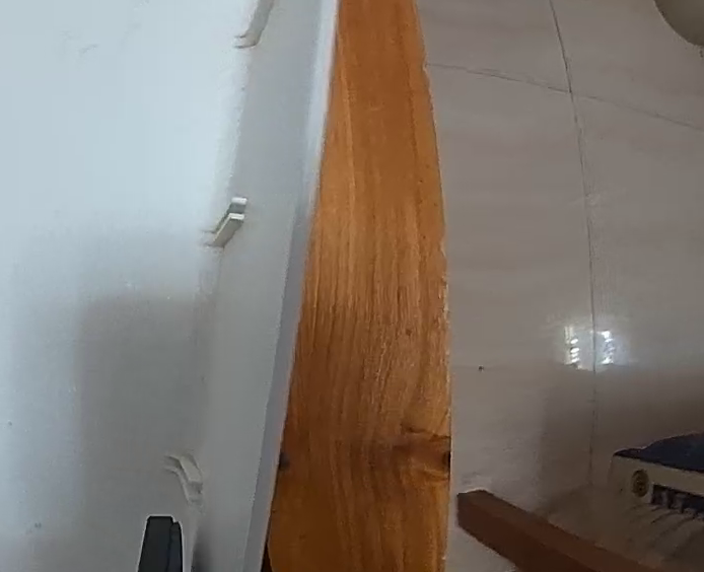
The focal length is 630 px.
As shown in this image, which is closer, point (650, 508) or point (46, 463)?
point (46, 463)

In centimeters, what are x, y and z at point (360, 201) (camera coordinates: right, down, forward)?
(0.3, -2.4, 18.1)

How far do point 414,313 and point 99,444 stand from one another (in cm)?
9.5

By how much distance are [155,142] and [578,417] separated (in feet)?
3.064

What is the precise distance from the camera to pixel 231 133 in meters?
0.165

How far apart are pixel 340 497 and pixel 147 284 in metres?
0.080

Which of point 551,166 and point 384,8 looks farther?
point 551,166

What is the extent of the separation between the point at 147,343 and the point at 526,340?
852 mm

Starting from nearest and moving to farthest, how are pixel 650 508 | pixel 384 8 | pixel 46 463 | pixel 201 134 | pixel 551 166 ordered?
pixel 46 463 → pixel 201 134 → pixel 384 8 → pixel 650 508 → pixel 551 166

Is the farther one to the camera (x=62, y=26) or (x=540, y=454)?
(x=540, y=454)

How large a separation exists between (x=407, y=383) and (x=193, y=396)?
6.2cm

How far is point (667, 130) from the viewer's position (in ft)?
3.577

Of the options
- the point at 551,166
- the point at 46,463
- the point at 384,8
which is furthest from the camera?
the point at 551,166

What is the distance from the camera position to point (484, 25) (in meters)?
0.990

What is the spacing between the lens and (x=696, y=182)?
109.9 cm

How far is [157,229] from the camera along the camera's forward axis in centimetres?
15.7

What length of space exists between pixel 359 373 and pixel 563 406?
860 mm

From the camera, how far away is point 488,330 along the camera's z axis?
3.020 ft

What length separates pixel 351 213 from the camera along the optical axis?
0.590 ft

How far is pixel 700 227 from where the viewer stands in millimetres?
1088

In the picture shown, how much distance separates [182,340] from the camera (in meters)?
0.155

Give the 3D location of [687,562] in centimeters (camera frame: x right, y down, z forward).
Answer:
(43.0, 30.6, 63.4)

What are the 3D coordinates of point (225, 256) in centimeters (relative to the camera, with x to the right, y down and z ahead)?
(-3.1, -0.8, 15.3)
